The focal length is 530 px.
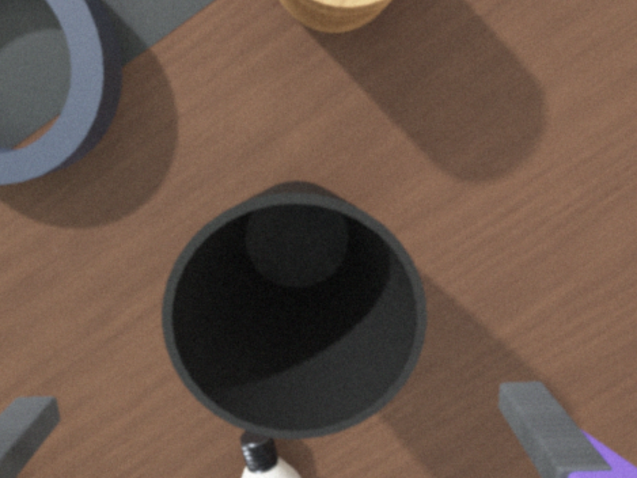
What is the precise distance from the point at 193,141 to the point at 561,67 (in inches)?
6.76

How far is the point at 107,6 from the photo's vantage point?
0.227 metres

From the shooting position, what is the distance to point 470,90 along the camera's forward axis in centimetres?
24.2

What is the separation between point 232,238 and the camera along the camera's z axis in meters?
0.222

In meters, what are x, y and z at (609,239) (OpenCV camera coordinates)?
(0.143, 0.000, 0.262)

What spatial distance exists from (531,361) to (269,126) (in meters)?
0.181

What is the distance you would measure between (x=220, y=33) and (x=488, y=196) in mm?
145

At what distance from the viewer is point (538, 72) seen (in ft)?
0.790

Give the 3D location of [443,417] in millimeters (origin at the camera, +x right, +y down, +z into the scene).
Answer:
(67, 96, 285)

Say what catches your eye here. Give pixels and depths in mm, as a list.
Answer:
- cup [294,314]: 234 mm
- bulb [266,471]: 260 mm

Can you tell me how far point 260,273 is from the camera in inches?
10.04

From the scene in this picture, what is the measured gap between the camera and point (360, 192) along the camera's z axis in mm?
252

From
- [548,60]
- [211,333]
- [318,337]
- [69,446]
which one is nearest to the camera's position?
[211,333]

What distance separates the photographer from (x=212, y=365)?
0.174 m

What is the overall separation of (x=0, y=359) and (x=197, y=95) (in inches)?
6.70

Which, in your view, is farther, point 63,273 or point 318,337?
point 63,273

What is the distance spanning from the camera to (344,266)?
25.0 cm
